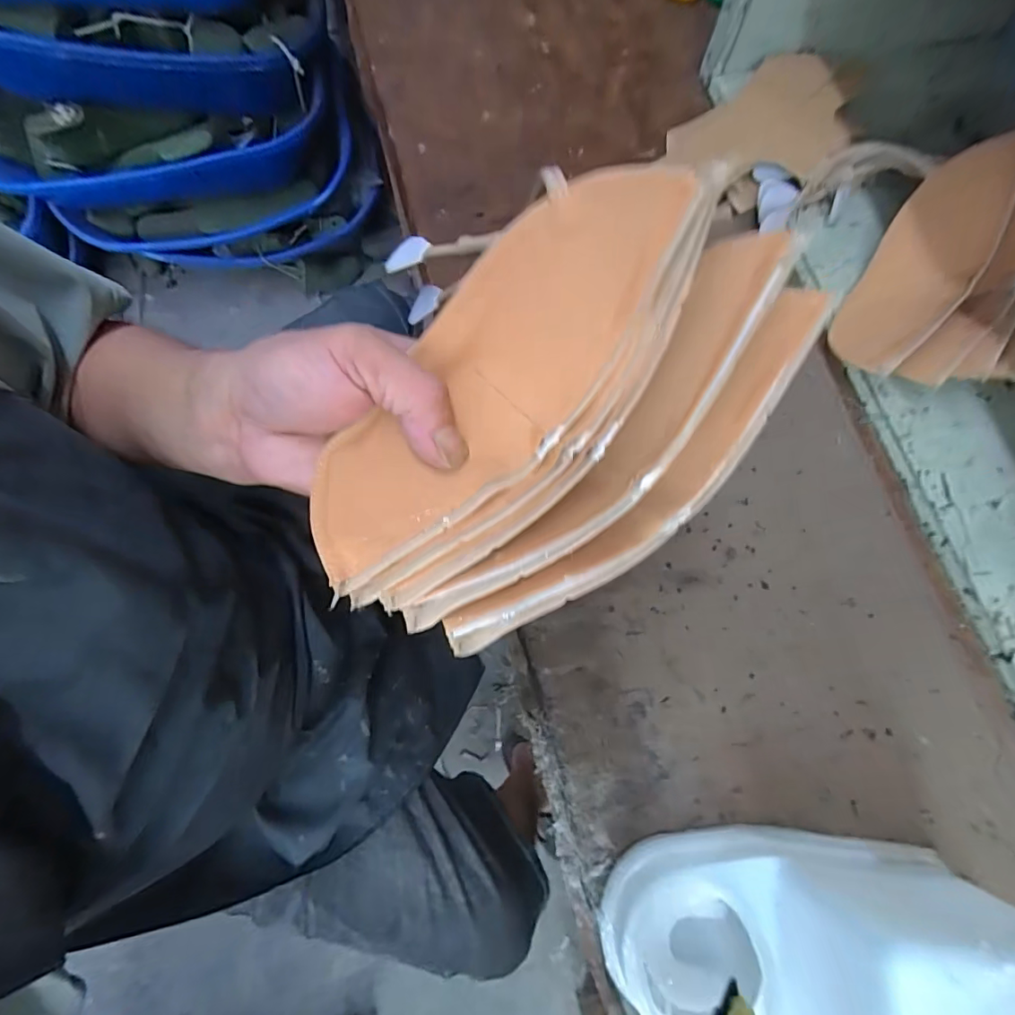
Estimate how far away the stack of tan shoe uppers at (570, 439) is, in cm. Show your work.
Edges: (732, 166), (384, 610)
Real size ≈ 19.8 cm
Size in the image = √((732 - 384)² + (610 - 166)²) = 564 px
Focal length ≈ 500 px
Depth = focal length · real size / size in the image = 500 · 19.8 / 564 = 17.6 cm
